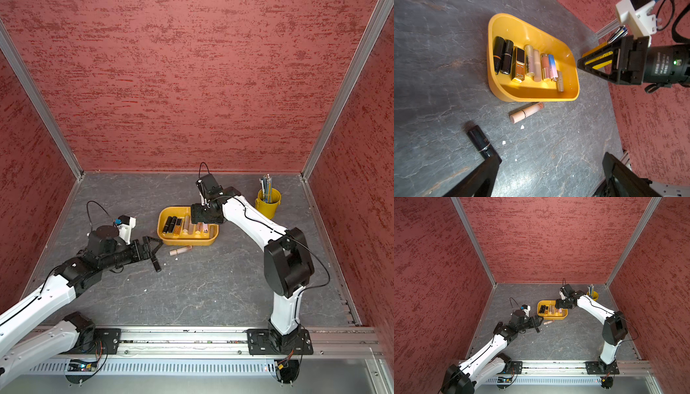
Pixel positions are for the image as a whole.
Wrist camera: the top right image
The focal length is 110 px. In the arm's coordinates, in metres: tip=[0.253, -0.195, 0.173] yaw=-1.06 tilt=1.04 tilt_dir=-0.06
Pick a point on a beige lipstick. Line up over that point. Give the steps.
Beige lipstick: at (527, 112)
Spot straight below the gripper: (494, 149)
Offset right in the picture ≈ 0.057 m
Offset up in the picture ≈ 0.069 m
Picture right, in the arm's axes = (cos(yaw), sin(yaw)) = (cos(-1.06), sin(-1.06)) = (0.489, -0.872)
Picture up, in the arm's axes = (-sin(yaw), cos(yaw)) = (0.872, 0.489)
Move = offset right × picture right + offset up × picture up = 0.057 × (0.489, -0.872) + 0.069 × (0.872, 0.489) = (0.088, -0.016) m
New position = tip + move = (0.253, -0.195) + (0.088, -0.016) = (0.341, -0.211) m
Length of the move = √(0.088² + (-0.016)²) = 0.089 m
Already lined up (within 0.02 m)? 0.089 ≥ 0.02, so no
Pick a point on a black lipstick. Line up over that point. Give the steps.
Black lipstick: at (480, 142)
Spot straight below the gripper: (494, 149)
Offset right in the picture ≈ -0.026 m
Offset up in the picture ≈ 0.011 m
Picture right, in the arm's axes = (cos(yaw), sin(yaw)) = (cos(-1.06), sin(-1.06)) = (0.489, -0.872)
Picture up, in the arm's axes = (-sin(yaw), cos(yaw)) = (0.872, 0.489)
Move = offset right × picture right + offset up × picture up = -0.026 × (0.489, -0.872) + 0.011 × (0.872, 0.489) = (-0.003, 0.028) m
New position = tip + move = (0.253, -0.195) + (-0.003, 0.028) = (0.250, -0.167) m
Length of the move = √((-0.003)² + 0.028²) = 0.028 m
Already lined up (within 0.02 m)? 0.028 ≥ 0.02, so no
